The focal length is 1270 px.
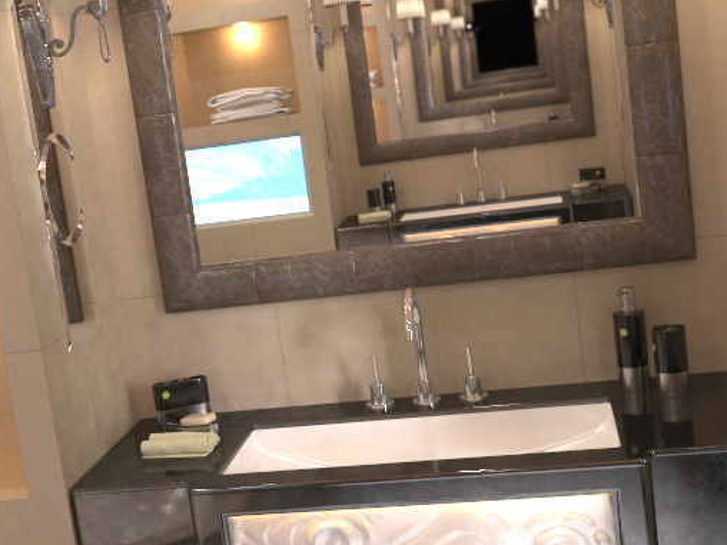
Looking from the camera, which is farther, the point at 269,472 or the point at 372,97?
the point at 372,97

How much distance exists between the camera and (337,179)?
272cm

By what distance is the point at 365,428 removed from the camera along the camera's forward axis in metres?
2.69

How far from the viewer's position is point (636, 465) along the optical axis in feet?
7.26

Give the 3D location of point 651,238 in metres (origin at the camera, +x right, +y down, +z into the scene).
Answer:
(0.58, -0.07, 2.64)

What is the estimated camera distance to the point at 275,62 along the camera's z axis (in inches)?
106

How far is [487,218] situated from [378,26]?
18.0 inches

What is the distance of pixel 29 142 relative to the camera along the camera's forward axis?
2412mm

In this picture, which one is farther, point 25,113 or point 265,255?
point 265,255

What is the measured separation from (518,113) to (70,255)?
960mm

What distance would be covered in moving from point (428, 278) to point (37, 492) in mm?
926

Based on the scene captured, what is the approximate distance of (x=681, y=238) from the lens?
2641 mm

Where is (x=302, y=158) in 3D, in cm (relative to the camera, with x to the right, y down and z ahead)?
(-13, -24, 272)

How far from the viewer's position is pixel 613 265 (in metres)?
2.68

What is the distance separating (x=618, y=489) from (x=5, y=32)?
1.39 meters

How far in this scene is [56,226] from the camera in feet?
8.18

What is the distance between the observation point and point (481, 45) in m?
2.64

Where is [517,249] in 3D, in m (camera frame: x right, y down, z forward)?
(0.31, -0.05, 2.68)

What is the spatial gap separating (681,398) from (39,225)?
1295 mm

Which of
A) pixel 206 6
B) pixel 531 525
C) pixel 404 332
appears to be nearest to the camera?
pixel 531 525

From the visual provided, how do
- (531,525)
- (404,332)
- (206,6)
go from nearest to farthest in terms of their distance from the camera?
(531,525), (404,332), (206,6)

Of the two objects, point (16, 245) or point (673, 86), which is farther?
point (673, 86)

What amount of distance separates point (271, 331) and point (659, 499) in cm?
94
